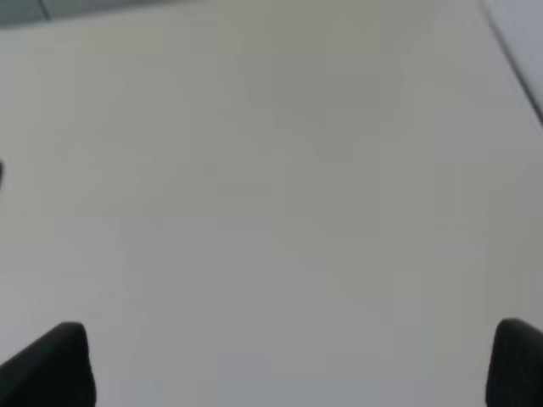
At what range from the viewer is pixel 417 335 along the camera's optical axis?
39.0 centimetres

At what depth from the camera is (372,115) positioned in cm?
49.1

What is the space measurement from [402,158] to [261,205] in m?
0.134

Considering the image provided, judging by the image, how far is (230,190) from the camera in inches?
18.10

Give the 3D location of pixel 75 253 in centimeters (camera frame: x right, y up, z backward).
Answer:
(-16.6, -4.2, -43.6)

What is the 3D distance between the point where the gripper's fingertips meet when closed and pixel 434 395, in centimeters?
29.2

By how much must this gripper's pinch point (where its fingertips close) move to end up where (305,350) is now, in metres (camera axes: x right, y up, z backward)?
(0.022, -0.080, -0.268)

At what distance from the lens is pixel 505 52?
520mm

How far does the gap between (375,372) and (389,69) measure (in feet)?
0.969

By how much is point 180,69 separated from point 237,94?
0.067m

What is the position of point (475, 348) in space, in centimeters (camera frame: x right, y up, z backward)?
(14.9, -10.6, -38.5)

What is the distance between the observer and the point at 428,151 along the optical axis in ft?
1.540

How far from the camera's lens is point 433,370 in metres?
0.378

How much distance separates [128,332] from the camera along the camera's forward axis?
15.82 inches

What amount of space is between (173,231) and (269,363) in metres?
0.138

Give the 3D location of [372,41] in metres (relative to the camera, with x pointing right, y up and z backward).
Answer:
(0.102, 0.167, -0.536)

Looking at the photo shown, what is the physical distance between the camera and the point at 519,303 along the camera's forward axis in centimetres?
40.0

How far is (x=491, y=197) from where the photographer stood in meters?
0.445

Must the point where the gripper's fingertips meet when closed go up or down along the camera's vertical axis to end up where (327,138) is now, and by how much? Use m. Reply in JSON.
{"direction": "up", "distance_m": 0.091}

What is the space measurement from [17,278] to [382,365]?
11.74 inches

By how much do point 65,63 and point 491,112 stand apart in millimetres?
423

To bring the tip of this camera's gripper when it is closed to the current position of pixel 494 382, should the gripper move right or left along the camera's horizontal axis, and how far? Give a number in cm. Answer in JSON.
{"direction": "right", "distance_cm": 5.1}
